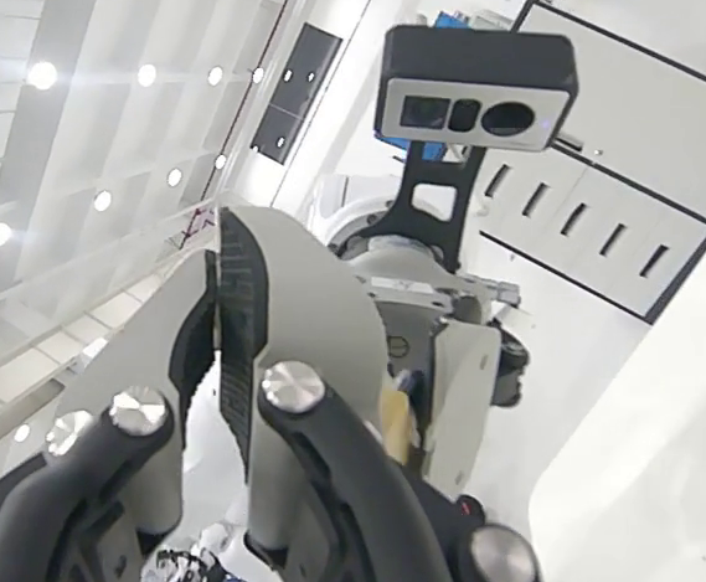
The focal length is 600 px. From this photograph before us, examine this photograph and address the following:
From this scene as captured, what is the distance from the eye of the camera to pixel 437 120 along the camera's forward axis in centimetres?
23.8

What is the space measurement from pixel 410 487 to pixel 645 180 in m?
2.319

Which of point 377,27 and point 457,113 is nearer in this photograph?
point 457,113

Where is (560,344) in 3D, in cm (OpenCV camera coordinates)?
(105.0, 25.7, 339.3)

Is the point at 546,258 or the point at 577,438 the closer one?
the point at 577,438

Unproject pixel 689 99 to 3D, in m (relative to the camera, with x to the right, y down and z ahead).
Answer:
(1.037, -0.600, 2.067)

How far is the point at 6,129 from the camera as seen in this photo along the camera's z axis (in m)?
4.117

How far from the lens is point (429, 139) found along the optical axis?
0.804 feet

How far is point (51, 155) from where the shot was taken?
4.746 m

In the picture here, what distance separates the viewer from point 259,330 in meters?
0.099

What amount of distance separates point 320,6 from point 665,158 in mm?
5718

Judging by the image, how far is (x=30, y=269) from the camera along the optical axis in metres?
5.324

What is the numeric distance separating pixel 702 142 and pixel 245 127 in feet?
18.732

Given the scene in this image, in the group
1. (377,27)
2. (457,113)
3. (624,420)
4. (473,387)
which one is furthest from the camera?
(377,27)

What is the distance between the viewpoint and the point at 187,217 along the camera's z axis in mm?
7440

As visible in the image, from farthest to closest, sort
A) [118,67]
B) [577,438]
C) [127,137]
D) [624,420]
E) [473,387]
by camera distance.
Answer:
[127,137] → [118,67] → [577,438] → [624,420] → [473,387]

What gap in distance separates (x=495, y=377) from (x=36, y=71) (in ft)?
16.459

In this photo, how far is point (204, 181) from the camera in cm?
730.5

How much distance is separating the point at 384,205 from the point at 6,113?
15.303ft

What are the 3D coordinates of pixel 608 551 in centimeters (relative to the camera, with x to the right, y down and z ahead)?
(18.7, 19.1, 50.1)

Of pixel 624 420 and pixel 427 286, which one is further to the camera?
pixel 624 420

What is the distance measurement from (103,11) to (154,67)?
41.43 inches

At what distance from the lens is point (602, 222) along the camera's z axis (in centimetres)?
226.0
